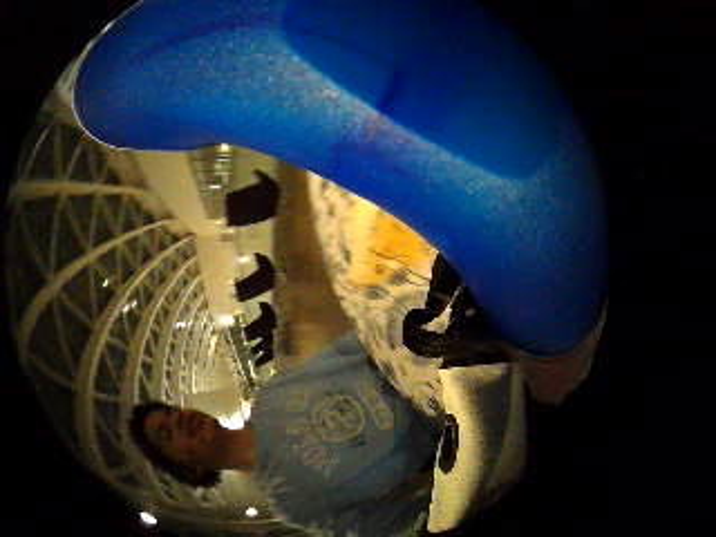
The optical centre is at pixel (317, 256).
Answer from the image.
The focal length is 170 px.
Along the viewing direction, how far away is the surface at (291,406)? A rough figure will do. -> 31 centimeters.
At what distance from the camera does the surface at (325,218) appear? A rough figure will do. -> 42 centimeters.
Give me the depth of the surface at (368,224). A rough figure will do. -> 28 centimeters.
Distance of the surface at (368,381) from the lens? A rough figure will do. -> 33 centimeters.
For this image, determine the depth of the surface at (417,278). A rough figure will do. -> 21 centimeters.
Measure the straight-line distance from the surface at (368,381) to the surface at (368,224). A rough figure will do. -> 34 centimeters.
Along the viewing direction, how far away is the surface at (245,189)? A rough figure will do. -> 200 centimeters.
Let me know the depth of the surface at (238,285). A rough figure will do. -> 294 centimeters.
